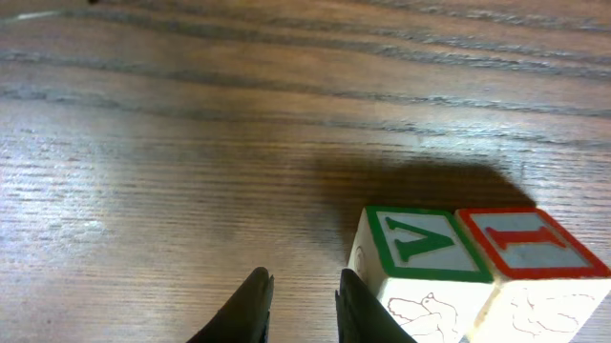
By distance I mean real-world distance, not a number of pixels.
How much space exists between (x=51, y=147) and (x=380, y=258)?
9.6 centimetres

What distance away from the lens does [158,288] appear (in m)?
0.118

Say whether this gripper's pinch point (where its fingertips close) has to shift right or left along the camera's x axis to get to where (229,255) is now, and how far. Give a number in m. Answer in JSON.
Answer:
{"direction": "left", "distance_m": 0.026}

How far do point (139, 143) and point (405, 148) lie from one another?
0.248ft

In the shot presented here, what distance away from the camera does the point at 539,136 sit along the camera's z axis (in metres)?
0.088

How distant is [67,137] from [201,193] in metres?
0.039

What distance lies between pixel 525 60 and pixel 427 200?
4.6 cm

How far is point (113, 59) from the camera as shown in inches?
2.96

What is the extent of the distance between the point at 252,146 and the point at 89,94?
0.044 meters

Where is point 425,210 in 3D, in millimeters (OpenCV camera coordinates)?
(39, 13, 99)

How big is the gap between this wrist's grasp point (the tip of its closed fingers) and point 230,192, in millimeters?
36

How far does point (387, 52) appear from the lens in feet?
0.249

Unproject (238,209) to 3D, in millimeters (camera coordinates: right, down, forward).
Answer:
(-21, 12, 99)

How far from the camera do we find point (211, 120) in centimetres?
8.4

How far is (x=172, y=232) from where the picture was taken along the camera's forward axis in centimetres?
10.4

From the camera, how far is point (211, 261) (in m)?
0.111

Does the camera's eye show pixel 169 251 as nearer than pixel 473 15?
No

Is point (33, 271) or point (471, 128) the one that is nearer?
point (471, 128)

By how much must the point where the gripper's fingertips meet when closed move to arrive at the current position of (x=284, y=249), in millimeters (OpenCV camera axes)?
(-6, -7, 14)

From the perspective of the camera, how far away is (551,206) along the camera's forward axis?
10.2 centimetres

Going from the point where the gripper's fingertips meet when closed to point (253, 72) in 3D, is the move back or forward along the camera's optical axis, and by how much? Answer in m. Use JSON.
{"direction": "back", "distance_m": 0.017}

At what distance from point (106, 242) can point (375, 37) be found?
10.7 centimetres

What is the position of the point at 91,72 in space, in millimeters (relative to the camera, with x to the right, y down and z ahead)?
(-53, -24, 77)

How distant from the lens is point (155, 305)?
0.404ft

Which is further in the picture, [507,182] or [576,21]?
[507,182]
